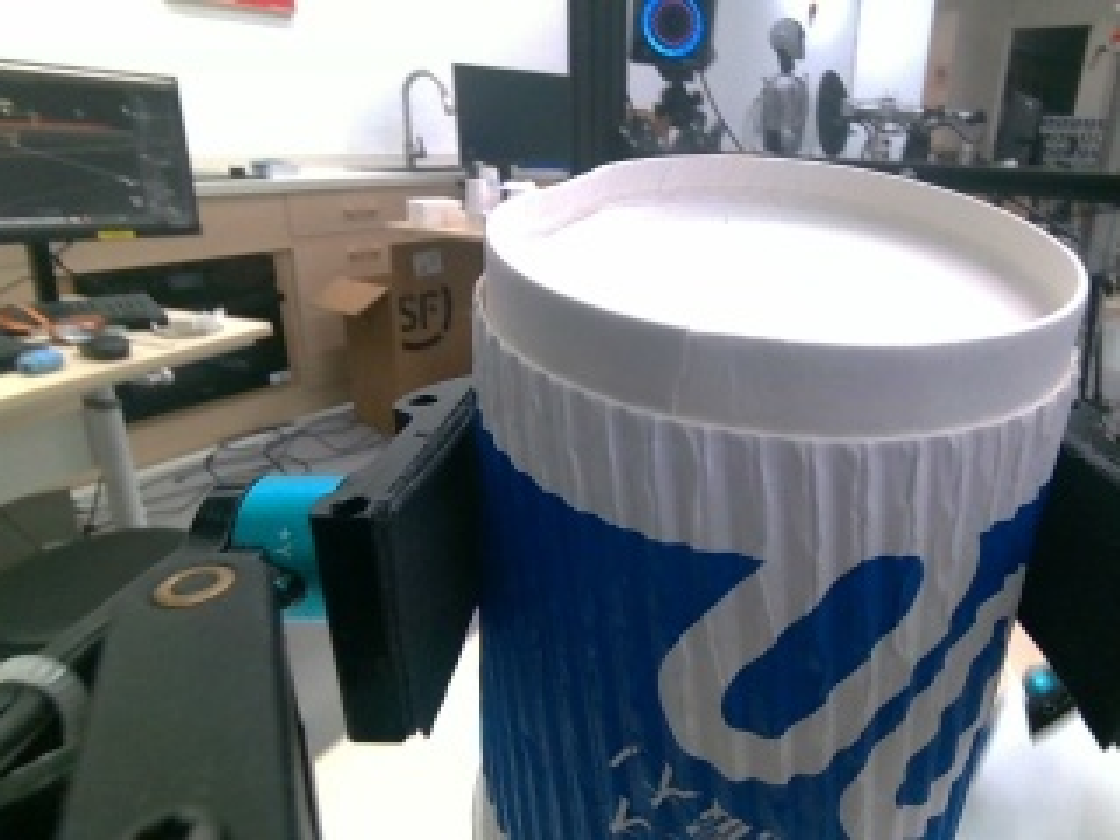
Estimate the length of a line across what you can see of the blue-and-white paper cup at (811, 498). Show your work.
Physical span ≈ 5.5 cm
Endpoints: (488, 498), (1041, 498)
Apparent span = 1041 - 488 = 553 px
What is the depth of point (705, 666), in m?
0.07
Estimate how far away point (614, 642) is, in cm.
7.1
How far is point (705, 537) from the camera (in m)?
0.06
